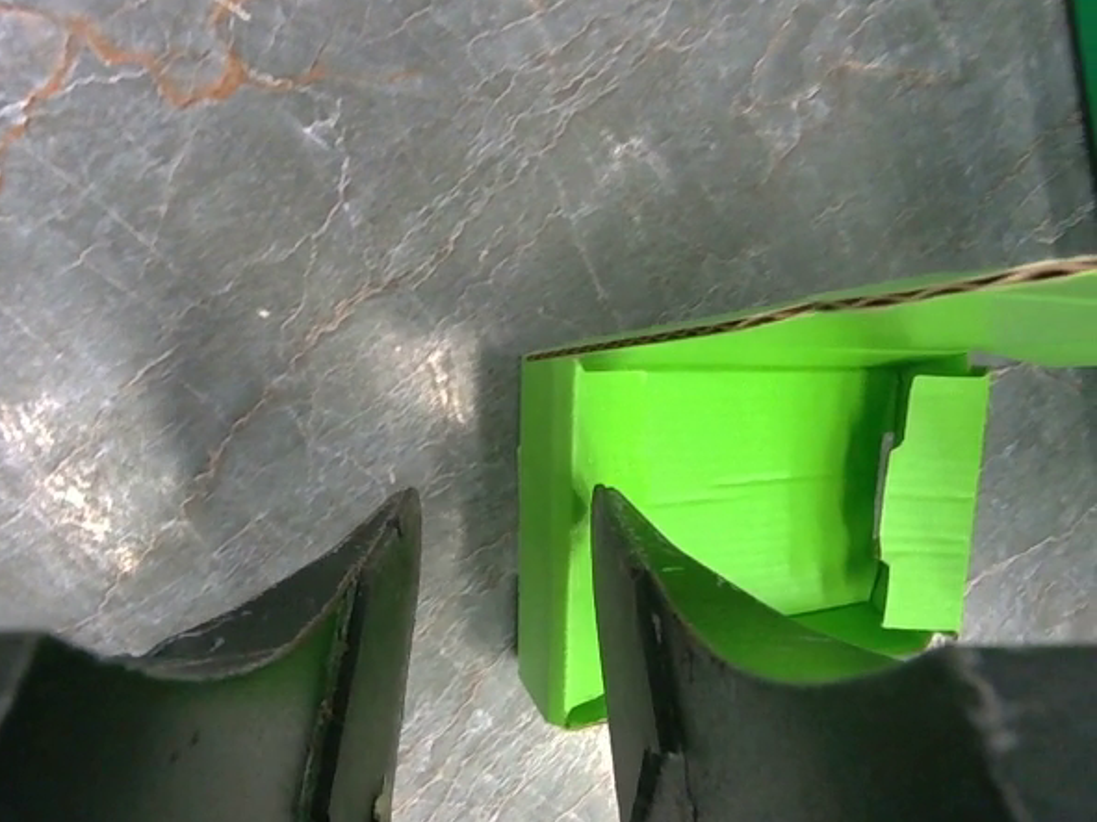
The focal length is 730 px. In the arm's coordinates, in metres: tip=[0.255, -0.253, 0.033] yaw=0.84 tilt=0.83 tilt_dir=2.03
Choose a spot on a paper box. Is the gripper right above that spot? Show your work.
Paper box: at (797, 442)
Spot straight below the gripper: (463, 483)
Error right in the image ≈ 0.099 m
Error up in the image ≈ 0.004 m
Image right, in the arm's axes = (cos(yaw), sin(yaw)) = (cos(0.84), sin(0.84)) = (0.667, 0.745)
Image up, in the arm's axes = (-sin(yaw), cos(yaw)) = (-0.745, 0.667)
Move = error right · image right + error up · image up = 0.099 · (0.667, 0.745) + 0.004 · (-0.745, 0.667) = (0.063, 0.076) m
Goal = tip + move = (0.255, -0.253) + (0.063, 0.076) = (0.318, -0.177) m
Distance to move = √(0.063² + 0.076²) = 0.099 m
Lined up (within 0.02 m)? 0.099 ≥ 0.02, so no
